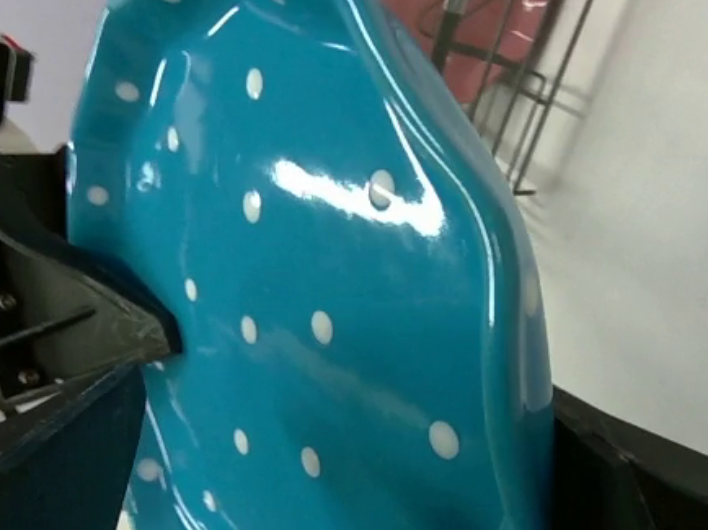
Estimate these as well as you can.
Q1. The point at (369, 493) nearer to the lens than the point at (623, 377)?
A1. Yep.

Q2. Which is the far one, the point at (177, 452) or the point at (330, 263)?
A2. The point at (177, 452).

Q3. how far is the point at (579, 98) from the point at (623, 377) in real life
A3. 0.177 metres.

Q4. Need depth of the point at (41, 266) from the camera.
A4. 0.218 metres.

Q5. What's the camera depth reading for the point at (622, 88)?
A5. 0.376 metres.

